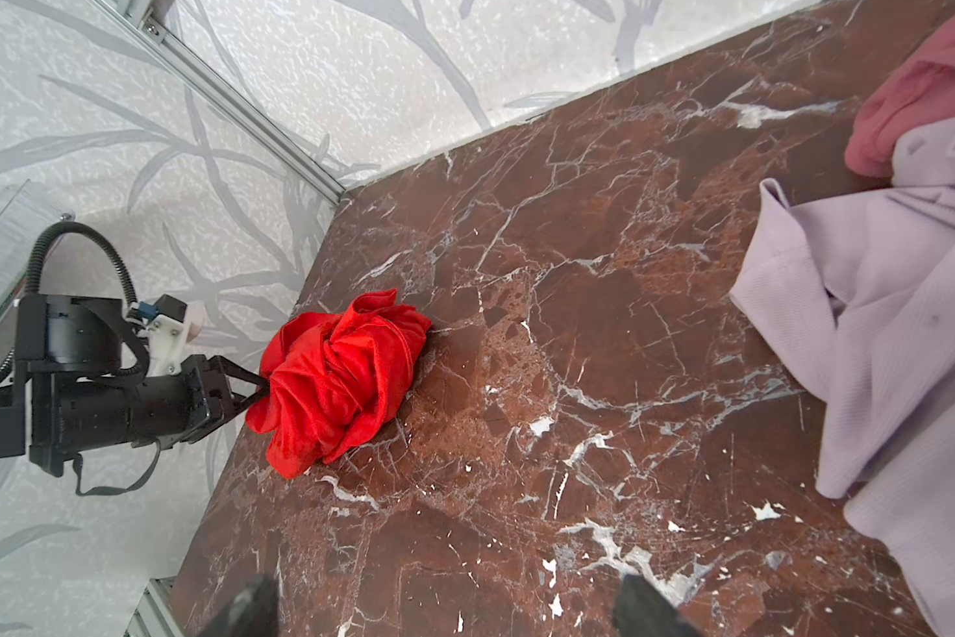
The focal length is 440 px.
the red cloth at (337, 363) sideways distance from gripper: 0.100 meters to the left
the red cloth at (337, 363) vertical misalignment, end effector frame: 0.131 meters down
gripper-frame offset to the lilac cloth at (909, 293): 0.225 meters to the right, 0.014 meters up and 0.132 meters forward
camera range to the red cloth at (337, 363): 0.447 meters
